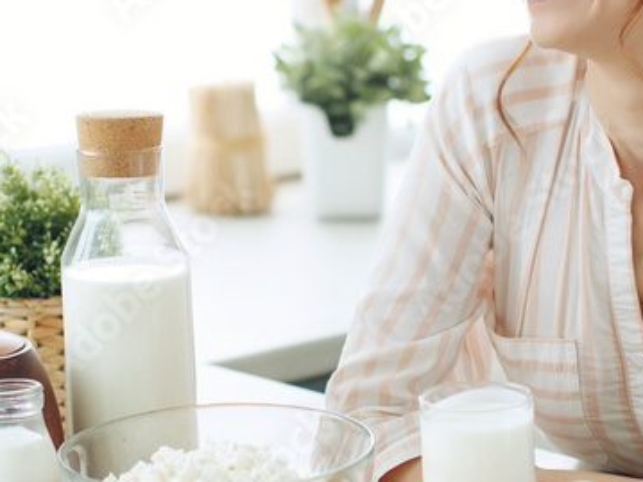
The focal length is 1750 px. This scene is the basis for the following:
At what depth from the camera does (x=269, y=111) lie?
2.91 metres

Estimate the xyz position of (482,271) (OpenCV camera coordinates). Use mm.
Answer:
(146, 28, 1592)

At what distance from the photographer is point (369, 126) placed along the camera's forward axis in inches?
103

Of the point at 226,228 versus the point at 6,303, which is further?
the point at 226,228

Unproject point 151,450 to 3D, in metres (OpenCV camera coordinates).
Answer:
(-0.13, 0.16, 1.34)

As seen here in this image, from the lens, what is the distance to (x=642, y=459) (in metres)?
1.61

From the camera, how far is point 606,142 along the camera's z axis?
1539 mm

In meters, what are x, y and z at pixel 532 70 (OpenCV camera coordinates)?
(0.19, -0.15, 1.59)

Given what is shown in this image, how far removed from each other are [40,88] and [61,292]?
1.11 metres

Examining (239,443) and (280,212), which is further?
(280,212)

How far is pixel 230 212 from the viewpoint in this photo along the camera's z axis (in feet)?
8.80

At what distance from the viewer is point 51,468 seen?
4.13 ft

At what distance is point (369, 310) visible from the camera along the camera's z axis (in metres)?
1.54

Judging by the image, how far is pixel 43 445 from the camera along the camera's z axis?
1261 millimetres

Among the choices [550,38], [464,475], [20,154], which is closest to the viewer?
[464,475]

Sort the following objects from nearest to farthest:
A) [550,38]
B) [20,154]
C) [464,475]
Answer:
1. [464,475]
2. [550,38]
3. [20,154]

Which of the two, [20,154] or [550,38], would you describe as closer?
[550,38]

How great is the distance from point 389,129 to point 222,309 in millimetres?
926

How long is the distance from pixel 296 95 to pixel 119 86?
280 mm

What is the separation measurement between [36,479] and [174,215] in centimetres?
144

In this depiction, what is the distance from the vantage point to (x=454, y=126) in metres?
1.56

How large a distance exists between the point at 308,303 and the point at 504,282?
589 millimetres

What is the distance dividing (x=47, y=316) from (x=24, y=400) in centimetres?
30
